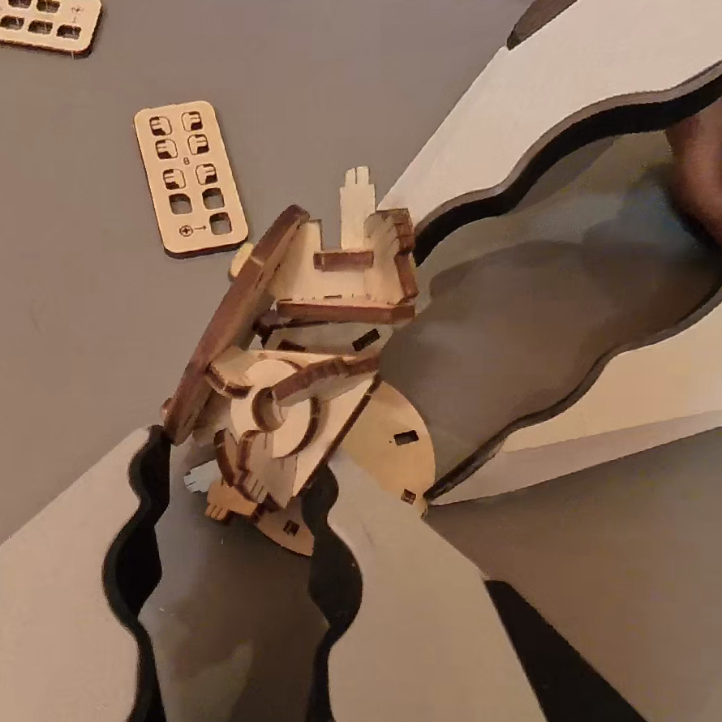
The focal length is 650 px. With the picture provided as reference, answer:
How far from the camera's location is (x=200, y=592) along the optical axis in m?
0.145

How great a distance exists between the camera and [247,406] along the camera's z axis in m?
0.112

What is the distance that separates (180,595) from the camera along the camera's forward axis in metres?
0.144

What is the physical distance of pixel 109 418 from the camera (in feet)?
0.535

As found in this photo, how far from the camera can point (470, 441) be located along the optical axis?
0.181m

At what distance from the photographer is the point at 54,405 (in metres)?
0.162

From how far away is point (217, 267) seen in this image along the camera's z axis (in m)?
0.195
